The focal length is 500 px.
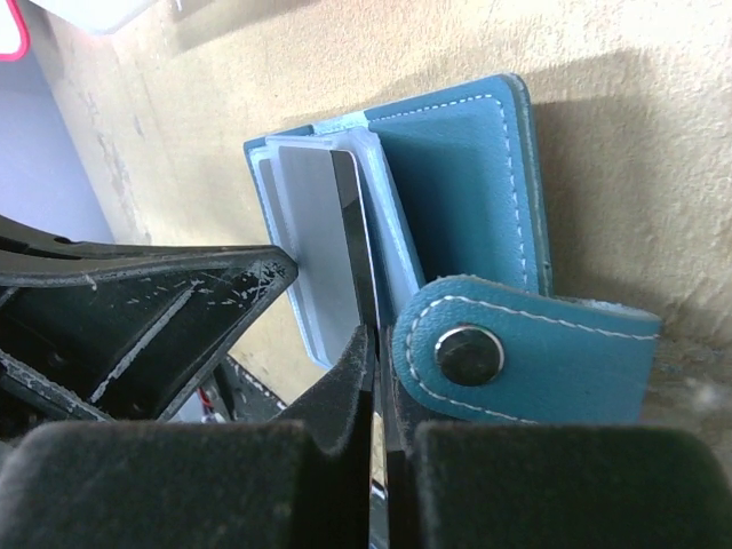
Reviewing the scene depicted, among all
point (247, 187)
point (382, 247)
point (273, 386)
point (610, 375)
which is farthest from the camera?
point (273, 386)

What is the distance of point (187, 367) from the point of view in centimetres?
17.8

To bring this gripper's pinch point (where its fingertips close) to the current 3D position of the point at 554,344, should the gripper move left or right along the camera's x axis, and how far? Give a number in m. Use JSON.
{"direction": "right", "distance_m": 0.027}

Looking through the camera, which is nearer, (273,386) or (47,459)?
(47,459)

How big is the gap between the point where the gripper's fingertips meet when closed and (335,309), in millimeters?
25

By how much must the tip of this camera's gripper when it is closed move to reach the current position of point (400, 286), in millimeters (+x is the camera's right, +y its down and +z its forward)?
(5, -15, -23)

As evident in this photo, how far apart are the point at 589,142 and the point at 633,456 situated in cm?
7.5

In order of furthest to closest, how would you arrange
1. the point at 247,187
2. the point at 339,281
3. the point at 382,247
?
the point at 247,187, the point at 339,281, the point at 382,247

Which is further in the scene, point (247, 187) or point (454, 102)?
point (247, 187)

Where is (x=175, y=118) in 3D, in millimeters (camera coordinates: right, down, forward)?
(-104, -86, 276)

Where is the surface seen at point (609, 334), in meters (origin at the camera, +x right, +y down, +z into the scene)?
(0.038, 0.009, 0.076)

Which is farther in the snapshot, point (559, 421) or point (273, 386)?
point (273, 386)

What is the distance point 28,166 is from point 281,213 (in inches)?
24.07

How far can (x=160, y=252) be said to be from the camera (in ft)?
0.579

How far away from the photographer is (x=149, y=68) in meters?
0.277

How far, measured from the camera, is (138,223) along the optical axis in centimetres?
47.8

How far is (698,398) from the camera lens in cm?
9.4

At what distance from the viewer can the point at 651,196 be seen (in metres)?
0.087

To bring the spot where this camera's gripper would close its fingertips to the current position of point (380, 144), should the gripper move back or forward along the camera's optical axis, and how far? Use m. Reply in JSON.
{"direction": "back", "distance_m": 0.032}

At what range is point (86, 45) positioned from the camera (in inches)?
14.55

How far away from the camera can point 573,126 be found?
0.307 feet

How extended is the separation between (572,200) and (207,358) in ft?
0.438

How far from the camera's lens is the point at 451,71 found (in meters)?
0.112

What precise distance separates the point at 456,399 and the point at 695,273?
4.8cm

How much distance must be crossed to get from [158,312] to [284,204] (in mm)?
56

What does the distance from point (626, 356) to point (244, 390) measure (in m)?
0.357

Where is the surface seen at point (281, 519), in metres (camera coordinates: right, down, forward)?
(-0.005, 0.015, 0.031)
